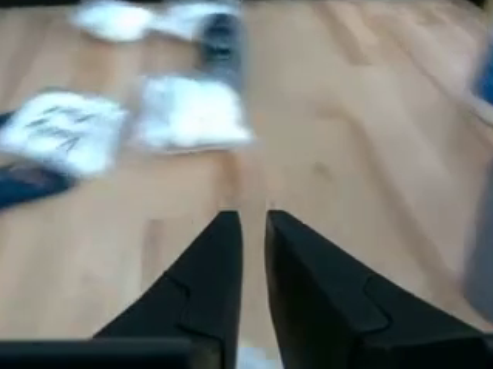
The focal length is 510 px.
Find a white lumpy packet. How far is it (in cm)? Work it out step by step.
Position in the image: (64, 130)
Opposite edges: (14, 114), (117, 145)
Apparent span = √((117 − 14)² + (145 − 114)²) = 108 px
True span ≈ 8.2 cm
Depth = focal length × true span / apparent span = 510 × 8.2 / 108 = 38.7 cm
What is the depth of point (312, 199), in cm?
34.8
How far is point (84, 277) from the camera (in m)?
0.295
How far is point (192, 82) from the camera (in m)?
0.430
